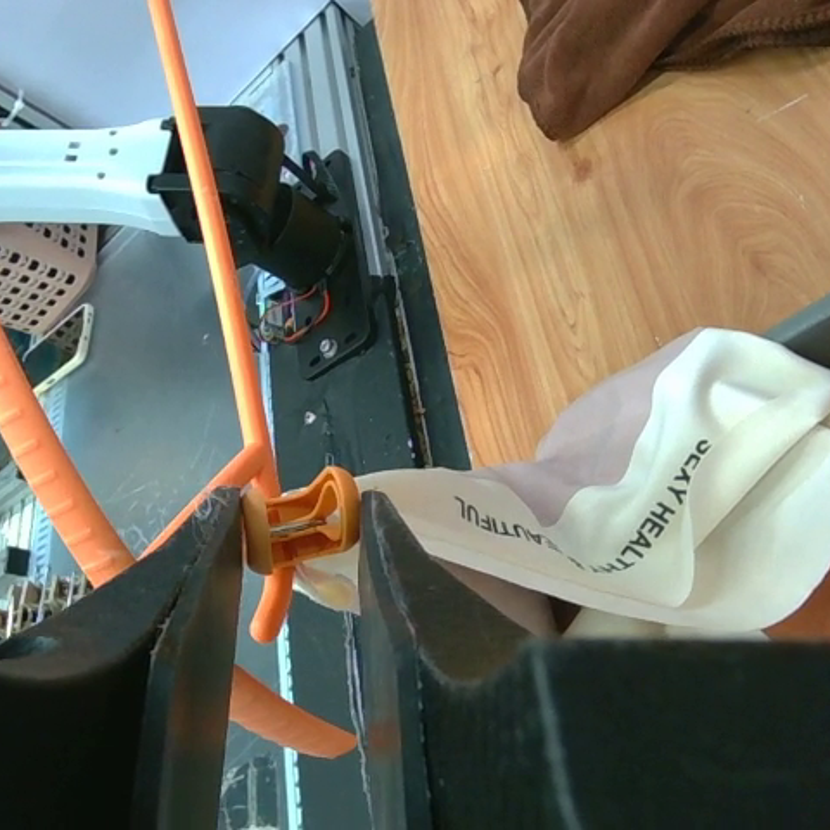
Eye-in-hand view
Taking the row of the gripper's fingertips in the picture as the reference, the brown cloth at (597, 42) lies above it.
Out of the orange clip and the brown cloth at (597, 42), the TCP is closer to the orange clip.
